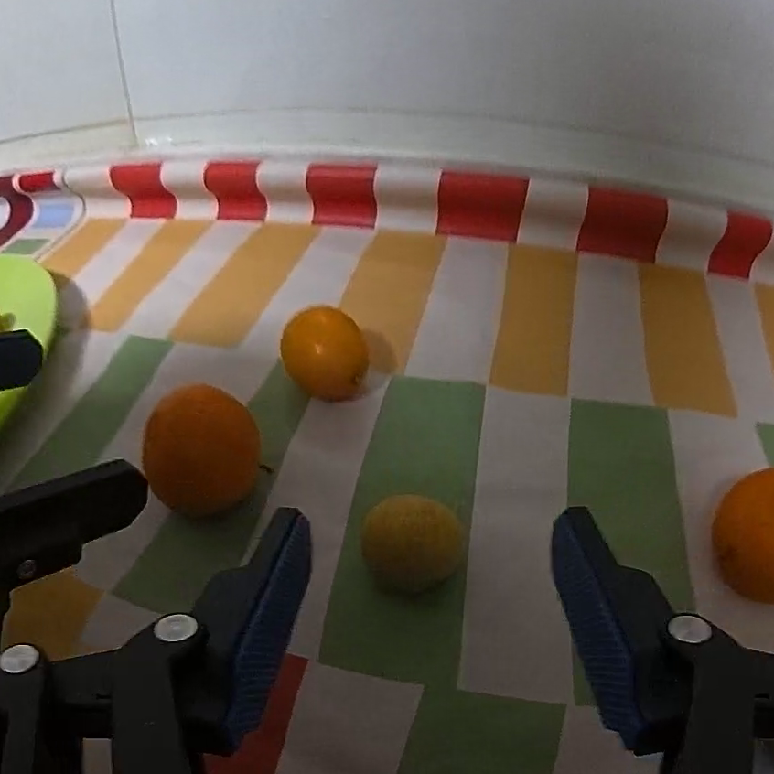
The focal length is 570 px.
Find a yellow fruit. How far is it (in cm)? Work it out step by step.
Location: (412, 542)
Edges: (360, 544), (464, 544)
Size in the image = 464 − 360 = 104 px
Real size ≈ 2.8 cm
Distance from the camera = focal length × real size / size in the image = 570 × 2.8 / 104 = 15.3 cm
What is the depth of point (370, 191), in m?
0.28
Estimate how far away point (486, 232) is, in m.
0.29
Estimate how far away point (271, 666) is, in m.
0.08
